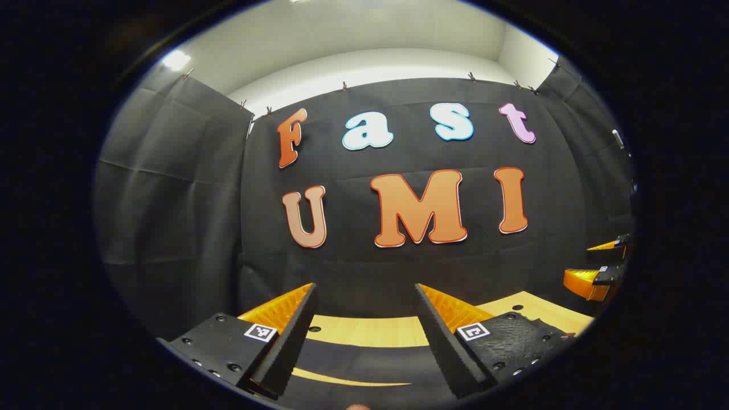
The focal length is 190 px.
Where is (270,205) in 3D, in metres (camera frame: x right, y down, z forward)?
(-0.374, -0.017, 0.660)

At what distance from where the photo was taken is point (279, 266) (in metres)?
0.653

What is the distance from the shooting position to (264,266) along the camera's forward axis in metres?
0.657

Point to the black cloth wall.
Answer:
[171, 188]

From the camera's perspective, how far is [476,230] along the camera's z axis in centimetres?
47.0

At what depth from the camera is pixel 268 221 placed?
25.93 inches

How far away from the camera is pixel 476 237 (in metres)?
0.470

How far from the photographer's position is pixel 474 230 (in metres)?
0.471

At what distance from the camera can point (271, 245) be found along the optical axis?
2.144ft

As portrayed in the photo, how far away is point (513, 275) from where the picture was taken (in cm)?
43.3

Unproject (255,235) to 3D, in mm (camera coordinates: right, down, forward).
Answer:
(-458, 123, 662)
